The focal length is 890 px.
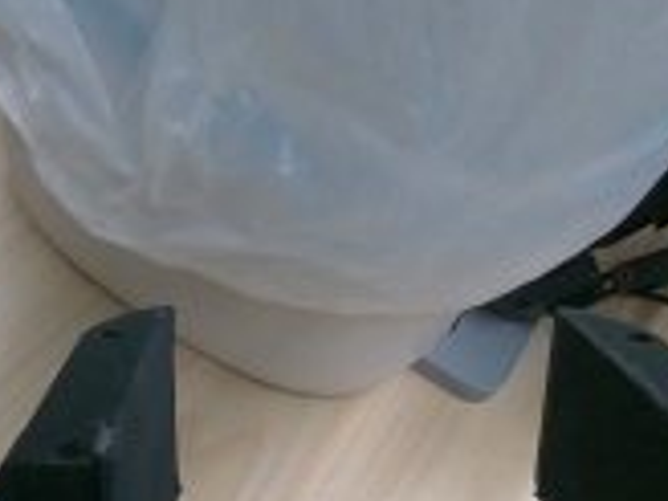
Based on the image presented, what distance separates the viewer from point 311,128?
0.554 ft

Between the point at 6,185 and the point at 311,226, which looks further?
the point at 6,185

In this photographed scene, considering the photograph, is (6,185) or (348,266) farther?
(6,185)

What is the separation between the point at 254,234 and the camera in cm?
19.2

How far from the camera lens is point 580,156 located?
0.19 metres

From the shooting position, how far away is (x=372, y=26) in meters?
0.15

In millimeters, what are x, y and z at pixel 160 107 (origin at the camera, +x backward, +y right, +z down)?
(-173, -34, -27)

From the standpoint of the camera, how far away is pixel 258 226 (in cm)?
19.0

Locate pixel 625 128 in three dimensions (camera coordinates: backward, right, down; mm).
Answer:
(-191, 61, -25)

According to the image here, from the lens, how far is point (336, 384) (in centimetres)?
30.5

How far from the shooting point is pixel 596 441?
0.301ft

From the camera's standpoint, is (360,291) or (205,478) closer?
(360,291)

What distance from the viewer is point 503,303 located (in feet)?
1.10

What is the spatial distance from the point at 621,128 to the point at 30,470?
0.15 metres

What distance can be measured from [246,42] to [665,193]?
21.6 cm

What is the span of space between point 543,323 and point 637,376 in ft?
0.94

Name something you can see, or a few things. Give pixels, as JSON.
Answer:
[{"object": "clear plastic bag", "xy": [401, 30]}]

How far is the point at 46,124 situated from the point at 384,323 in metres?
0.12
